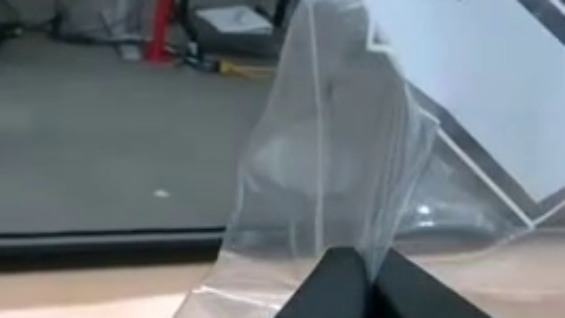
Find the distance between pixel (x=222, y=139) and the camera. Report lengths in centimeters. Roughly 252.9 centimeters.
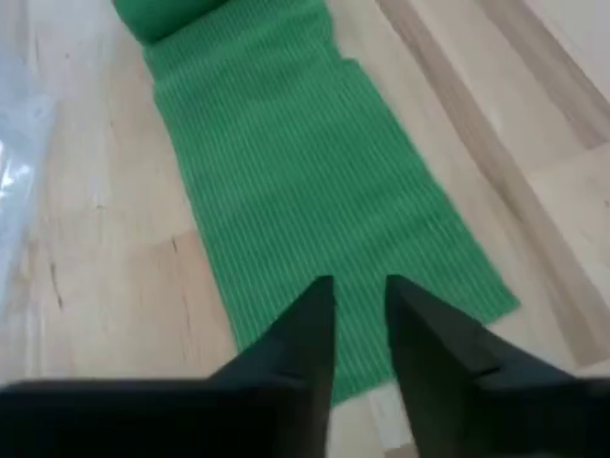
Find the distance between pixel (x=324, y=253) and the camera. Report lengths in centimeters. Roughly 16.7 centimeters.
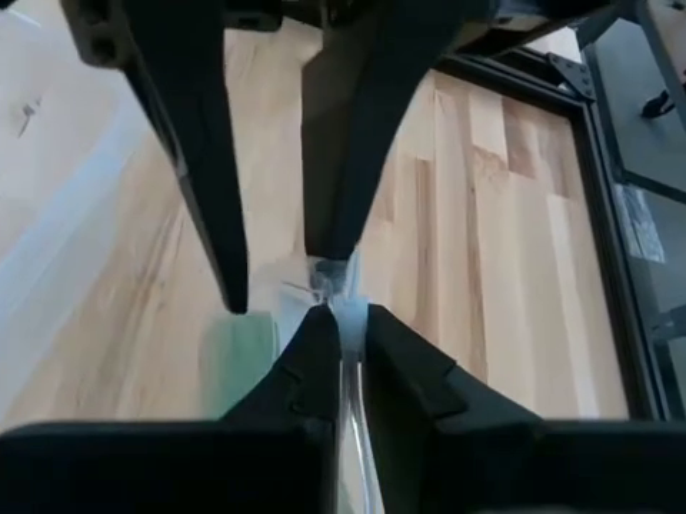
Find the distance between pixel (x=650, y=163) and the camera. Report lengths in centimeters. Roughly 214.3 centimeters.
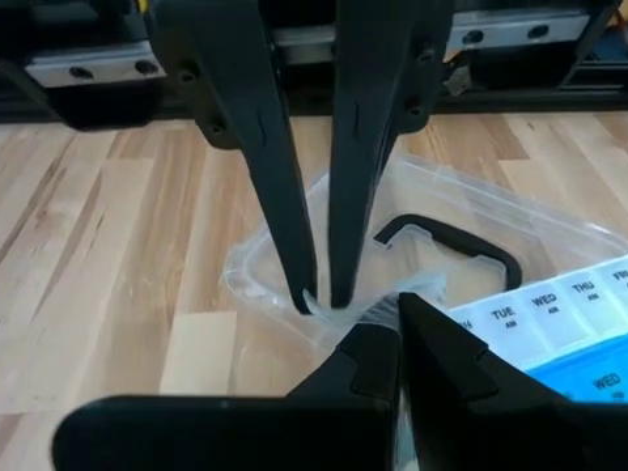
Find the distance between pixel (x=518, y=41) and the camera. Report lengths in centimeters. Roughly 12.6 centimeters.
